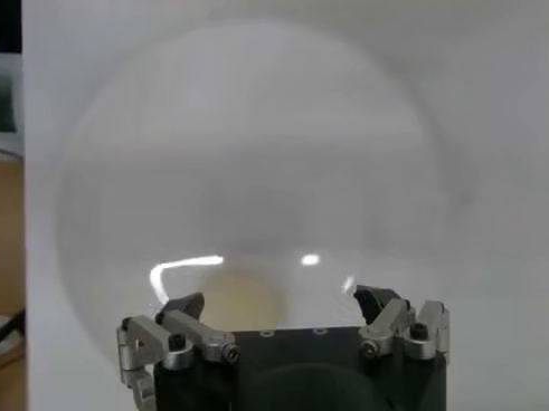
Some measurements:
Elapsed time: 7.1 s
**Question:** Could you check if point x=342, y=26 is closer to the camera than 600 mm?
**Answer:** Yes.

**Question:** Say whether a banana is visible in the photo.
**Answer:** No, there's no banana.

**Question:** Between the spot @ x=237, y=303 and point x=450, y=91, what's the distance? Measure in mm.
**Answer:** 266

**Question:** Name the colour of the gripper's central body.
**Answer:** The gripper's central body is black.

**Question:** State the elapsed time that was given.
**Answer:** The elapsed time is 7.1 s.

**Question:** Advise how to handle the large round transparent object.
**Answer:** Grip gently and avoid scratching it.

